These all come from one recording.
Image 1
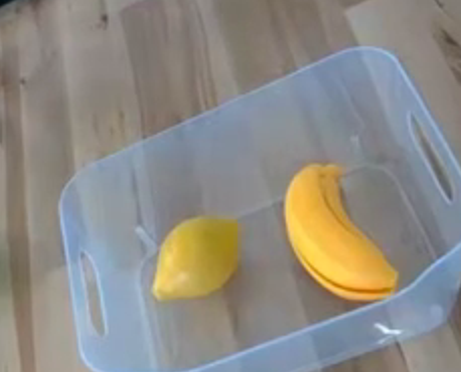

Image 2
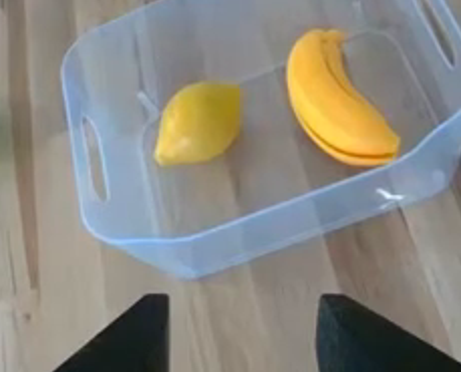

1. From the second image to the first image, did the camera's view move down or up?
up
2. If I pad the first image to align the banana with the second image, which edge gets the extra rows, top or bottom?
bottom
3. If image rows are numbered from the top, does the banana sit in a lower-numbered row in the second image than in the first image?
yes
